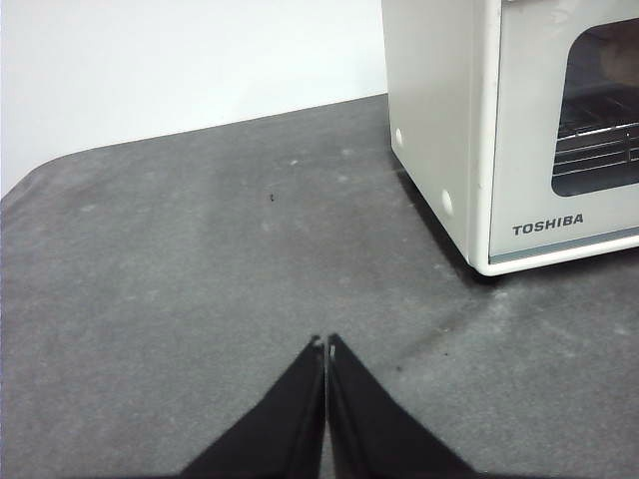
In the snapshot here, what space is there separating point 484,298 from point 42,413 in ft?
0.927

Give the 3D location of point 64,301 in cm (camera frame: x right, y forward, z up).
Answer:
(-21.1, 36.7, -5.0)

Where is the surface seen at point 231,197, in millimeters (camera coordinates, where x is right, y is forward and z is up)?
(-102, 483, 46)

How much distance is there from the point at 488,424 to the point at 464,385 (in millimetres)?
25

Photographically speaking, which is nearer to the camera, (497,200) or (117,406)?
(497,200)

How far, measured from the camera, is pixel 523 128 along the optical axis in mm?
226

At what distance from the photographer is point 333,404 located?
94mm

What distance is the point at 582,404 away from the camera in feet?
0.737

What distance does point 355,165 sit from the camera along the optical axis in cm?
50.2

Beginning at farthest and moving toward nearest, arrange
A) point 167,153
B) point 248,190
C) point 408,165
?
1. point 167,153
2. point 248,190
3. point 408,165

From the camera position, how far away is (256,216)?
1.444 ft

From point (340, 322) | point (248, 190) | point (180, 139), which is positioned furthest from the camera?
point (180, 139)

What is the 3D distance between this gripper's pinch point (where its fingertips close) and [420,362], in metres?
0.154

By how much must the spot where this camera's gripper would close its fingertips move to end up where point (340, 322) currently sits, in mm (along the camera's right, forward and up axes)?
(8, 176, -25)

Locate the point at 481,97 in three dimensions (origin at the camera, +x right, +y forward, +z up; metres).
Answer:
(0.073, 0.216, 0.068)

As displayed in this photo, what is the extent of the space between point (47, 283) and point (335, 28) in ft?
1.614

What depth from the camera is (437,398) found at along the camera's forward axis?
240 mm

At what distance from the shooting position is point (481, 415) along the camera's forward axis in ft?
0.749

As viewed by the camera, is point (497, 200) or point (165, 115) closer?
point (497, 200)

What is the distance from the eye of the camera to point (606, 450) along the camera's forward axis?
8.04 inches

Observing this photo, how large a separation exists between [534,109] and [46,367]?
0.336m

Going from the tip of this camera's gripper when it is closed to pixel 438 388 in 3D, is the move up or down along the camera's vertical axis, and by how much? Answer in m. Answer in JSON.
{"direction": "down", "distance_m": 0.051}

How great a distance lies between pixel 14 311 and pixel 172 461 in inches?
8.86

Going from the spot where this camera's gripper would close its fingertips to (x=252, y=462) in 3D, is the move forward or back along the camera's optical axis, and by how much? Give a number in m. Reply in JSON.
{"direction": "back", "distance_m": 0.056}

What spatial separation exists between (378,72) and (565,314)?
512mm

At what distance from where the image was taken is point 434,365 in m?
0.258

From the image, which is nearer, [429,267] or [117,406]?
[117,406]
